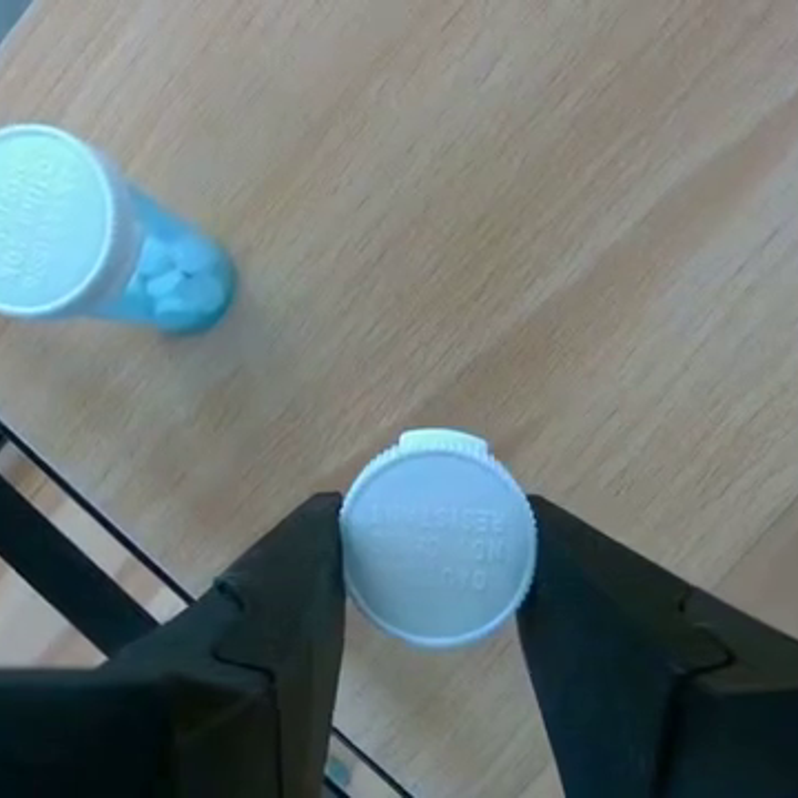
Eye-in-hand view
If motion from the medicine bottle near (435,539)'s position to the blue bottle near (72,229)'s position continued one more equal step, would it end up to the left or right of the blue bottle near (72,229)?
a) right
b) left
b
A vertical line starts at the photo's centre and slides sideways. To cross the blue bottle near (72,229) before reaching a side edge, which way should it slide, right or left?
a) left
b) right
a
